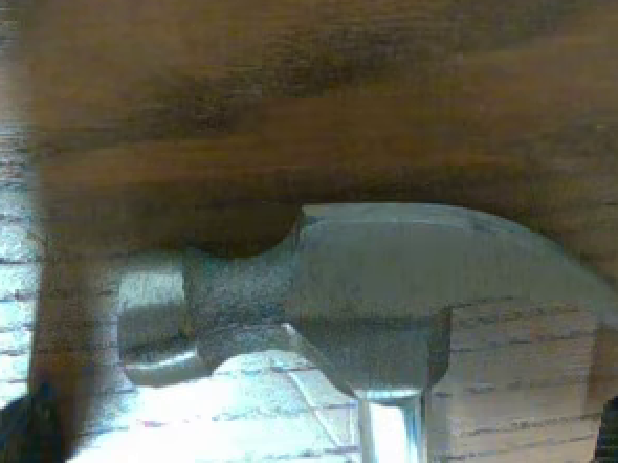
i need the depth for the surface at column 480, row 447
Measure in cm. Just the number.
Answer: 10.3
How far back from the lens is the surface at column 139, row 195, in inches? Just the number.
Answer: 3.4
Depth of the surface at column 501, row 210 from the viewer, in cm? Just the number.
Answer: 8.8
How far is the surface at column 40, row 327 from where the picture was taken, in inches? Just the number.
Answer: 3.7
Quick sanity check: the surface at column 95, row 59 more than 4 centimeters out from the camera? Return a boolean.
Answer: True
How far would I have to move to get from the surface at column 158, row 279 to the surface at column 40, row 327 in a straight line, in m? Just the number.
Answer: 0.026
